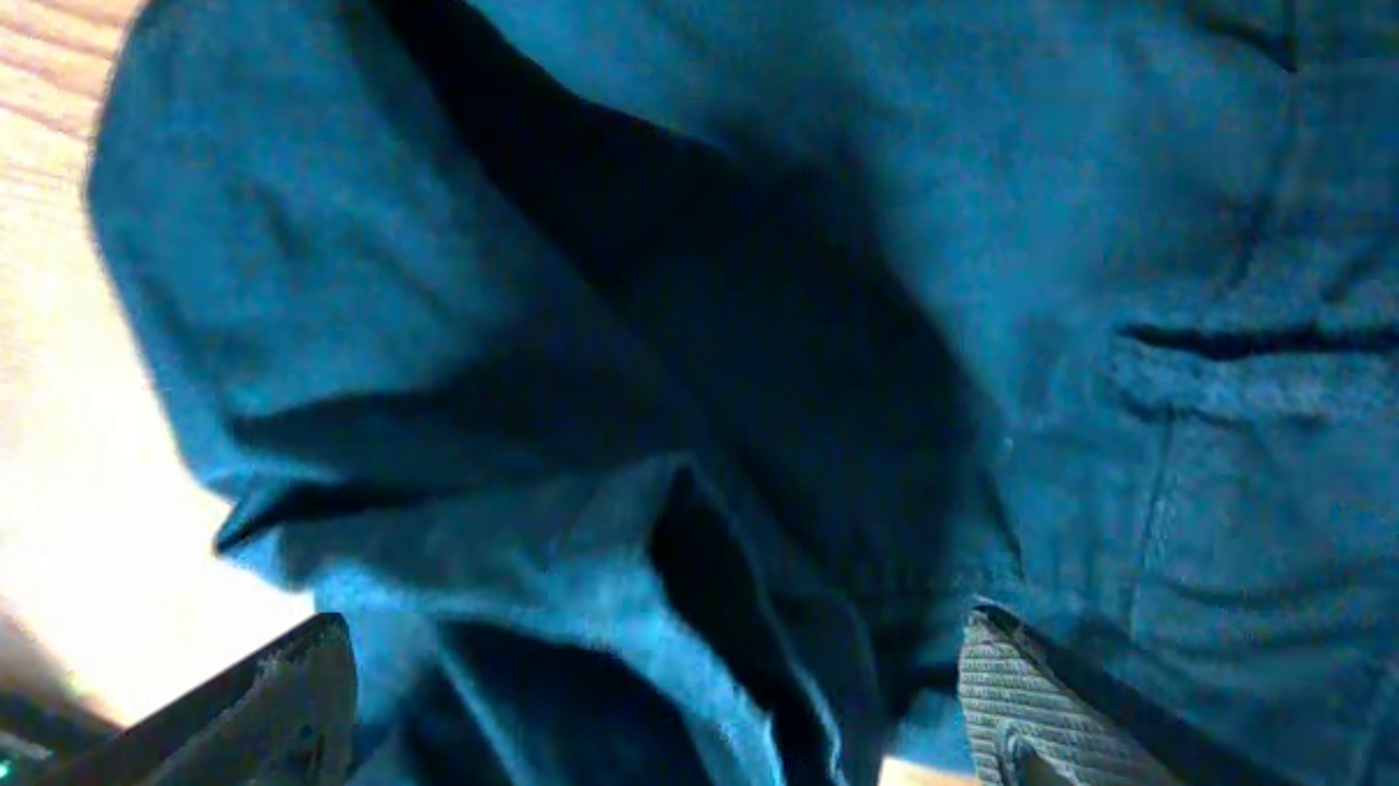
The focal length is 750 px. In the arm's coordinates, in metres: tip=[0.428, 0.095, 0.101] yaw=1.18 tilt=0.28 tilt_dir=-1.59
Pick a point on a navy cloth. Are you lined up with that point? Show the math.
Navy cloth: at (734, 322)
Where the gripper would land: (761, 350)
Gap right in the picture: about -0.007 m
Gap up in the picture: about 0.006 m
Picture right, in the arm's axes = (cos(yaw), sin(yaw)) = (cos(1.18), sin(1.18)) = (0.381, 0.925)
Picture up, in the arm's axes = (-sin(yaw), cos(yaw)) = (-0.925, 0.381)
Move = gap right * picture right + gap up * picture up = -0.007 * (0.381, 0.925) + 0.006 * (-0.925, 0.381) = (-0.008, -0.004) m
Target = tip + move = (0.428, 0.095) + (-0.008, -0.004) = (0.420, 0.091) m
Length of the move = sqrt((-0.008)^2 + (-0.004)^2) = 0.009 m
Lined up (within 0.02 m)? 0.009 < 0.02, so yes
